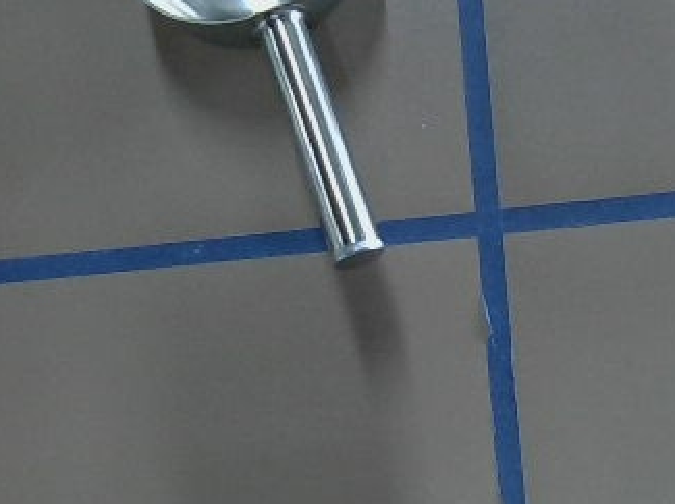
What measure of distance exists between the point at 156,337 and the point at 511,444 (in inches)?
5.86

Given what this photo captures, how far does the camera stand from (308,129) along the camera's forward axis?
34.0 centimetres

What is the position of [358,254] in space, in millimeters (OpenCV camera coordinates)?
(7, 1, 327)

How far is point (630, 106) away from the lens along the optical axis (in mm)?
371

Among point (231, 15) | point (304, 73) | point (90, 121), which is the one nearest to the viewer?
point (304, 73)

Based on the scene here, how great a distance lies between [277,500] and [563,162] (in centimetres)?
17.4

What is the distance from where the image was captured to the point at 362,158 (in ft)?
1.265

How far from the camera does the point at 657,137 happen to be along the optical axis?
0.368 metres

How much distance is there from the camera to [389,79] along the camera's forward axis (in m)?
0.387

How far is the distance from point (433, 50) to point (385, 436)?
154 millimetres

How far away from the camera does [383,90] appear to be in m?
0.387

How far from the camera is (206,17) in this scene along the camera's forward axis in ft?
1.205

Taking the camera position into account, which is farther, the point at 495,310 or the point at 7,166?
the point at 7,166

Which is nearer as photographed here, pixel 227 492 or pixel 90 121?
pixel 227 492

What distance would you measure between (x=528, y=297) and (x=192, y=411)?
0.142 metres

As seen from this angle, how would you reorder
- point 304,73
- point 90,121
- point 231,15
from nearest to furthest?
point 304,73, point 231,15, point 90,121

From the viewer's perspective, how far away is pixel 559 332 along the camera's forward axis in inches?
14.41

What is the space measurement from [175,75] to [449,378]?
167 millimetres

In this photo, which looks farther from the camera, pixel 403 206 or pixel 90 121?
pixel 90 121

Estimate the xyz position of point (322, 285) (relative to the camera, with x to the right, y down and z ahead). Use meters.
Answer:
(-0.006, 0.013, 0.383)

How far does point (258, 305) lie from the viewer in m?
0.387

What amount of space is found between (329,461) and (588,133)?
16.4 cm

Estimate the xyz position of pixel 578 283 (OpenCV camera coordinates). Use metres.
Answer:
(0.093, 0.012, 0.367)
